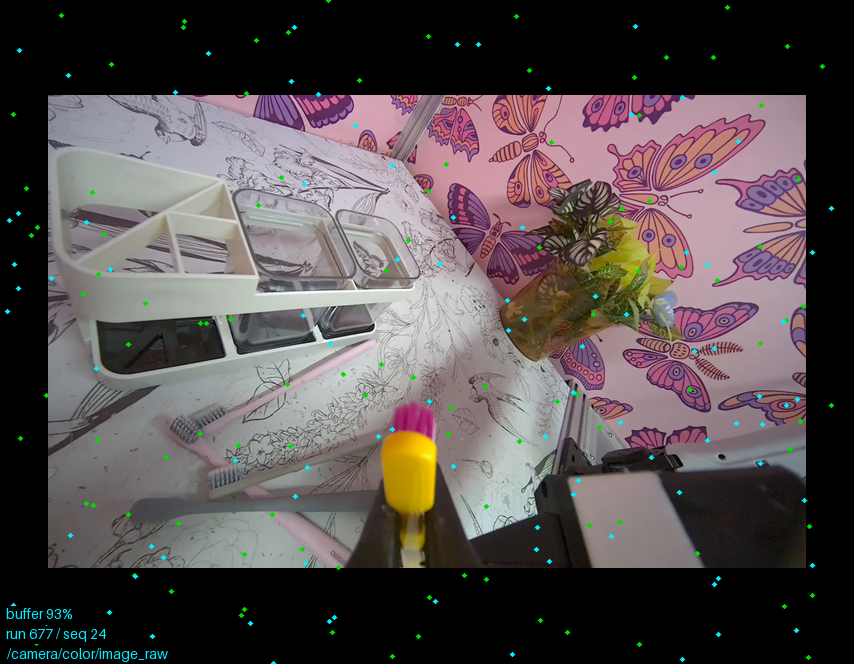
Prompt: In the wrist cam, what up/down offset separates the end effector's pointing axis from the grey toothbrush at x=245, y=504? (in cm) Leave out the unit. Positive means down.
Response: 9.6

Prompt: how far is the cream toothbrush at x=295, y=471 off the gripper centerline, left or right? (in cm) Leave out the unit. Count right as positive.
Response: -9.3

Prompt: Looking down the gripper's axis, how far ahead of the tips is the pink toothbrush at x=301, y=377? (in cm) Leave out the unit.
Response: 13.8

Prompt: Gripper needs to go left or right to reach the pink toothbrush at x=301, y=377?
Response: left

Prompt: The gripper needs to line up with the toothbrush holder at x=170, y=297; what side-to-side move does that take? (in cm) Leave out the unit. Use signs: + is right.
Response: -12.3

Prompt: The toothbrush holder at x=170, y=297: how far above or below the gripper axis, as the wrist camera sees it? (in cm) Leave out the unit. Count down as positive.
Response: -4.0

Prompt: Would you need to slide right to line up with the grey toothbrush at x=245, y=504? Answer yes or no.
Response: No

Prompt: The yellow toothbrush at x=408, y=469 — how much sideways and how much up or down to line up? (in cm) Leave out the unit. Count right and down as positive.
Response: [-0.2, -2.9]

